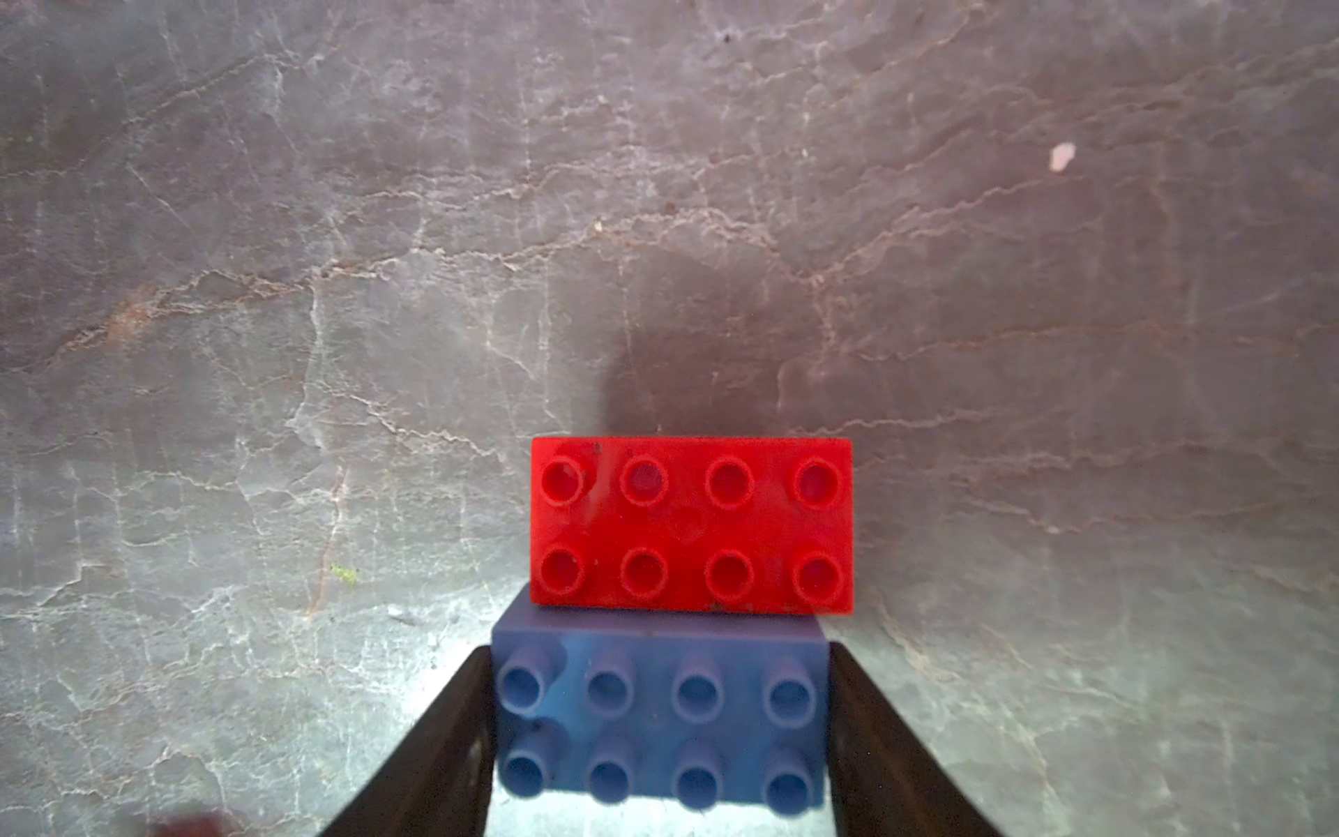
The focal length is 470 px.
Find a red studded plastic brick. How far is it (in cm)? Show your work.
Pixel: (667, 524)
Edge pixels: (530, 523), (851, 526)
Apparent size = sqrt((851 - 530)**2 + (526 - 523)**2) = 321 px
Real size ~ 6.3 cm
Distance from the camera = focal length * real size / apparent size = 470 * 6.3 / 321 = 9.2 cm
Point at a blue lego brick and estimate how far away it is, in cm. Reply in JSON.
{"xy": [648, 704], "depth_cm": 8.6}
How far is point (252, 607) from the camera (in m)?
0.140
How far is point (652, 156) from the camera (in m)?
0.131
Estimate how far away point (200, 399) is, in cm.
14.2
